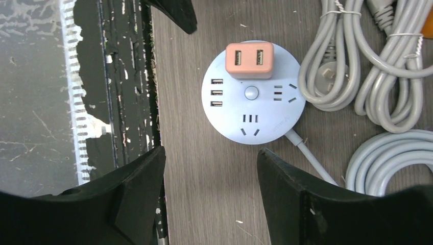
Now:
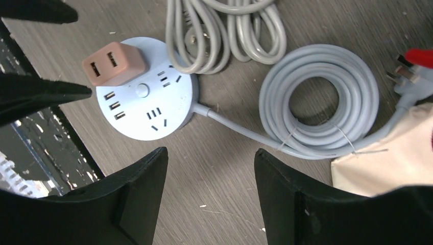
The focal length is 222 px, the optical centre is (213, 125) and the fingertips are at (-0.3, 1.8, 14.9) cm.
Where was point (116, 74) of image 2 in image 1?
[252, 71]
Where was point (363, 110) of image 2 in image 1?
out of view
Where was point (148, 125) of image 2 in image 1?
[239, 126]
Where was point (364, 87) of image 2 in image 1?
out of view
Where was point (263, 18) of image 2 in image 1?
[400, 85]
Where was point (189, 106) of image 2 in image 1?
[288, 129]
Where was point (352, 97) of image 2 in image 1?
out of view
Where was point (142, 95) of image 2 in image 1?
[249, 96]
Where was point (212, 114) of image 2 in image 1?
[303, 146]
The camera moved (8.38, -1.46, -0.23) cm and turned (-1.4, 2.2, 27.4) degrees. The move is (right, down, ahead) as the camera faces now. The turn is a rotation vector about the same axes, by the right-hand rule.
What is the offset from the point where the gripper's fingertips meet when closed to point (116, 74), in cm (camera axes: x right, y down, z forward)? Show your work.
In image 1: (252, 71)
Lens distortion: small
With the camera's turn undone = (252, 71) rotated by (1.4, -2.2, -27.4) degrees = (213, 56)
Disparity in x = 213 − 116 = 97 px
Pixels from centre = 213 − 213 = 0 px
Depth = (focal length × move right − pixels from centre × move ahead) / disparity = (222 × 8.38 − 0 × (-0.23)) / 97 = (1860.36 − 0) / 97 = 1860.36 / 97 = 19.2 cm
Right of the camera = (x − centre x) × depth / focal length = (116 − 213) × 19.2 / 222 = -8.4 cm
Down from the camera = (y − centre y) × depth / focal length = (74 − 125) × 19.2 / 222 = -4.4 cm
From the fingertips = (right, down, depth) − fingertips = (-8.4, -4.4, 19.2) − (-0.3, 1.8, 14.9) = (-8.1, -6.2, 4.3) cm
Is that point where the fingertips would close? no
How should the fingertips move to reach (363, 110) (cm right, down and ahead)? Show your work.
In image 1: out of view, so can't triangulate
Depth ≈ 19.4 cm
Right of the camera ≈ 13.3 cm
Down from the camera ≈ -1.3 cm
From the fingertips = (right, down, depth) − fingertips = (13.3, -1.3, 19.4) − (-0.3, 1.8, 14.9) = (13.6, -3.1, 4.5) cm
Is that point where the fingertips would close? no
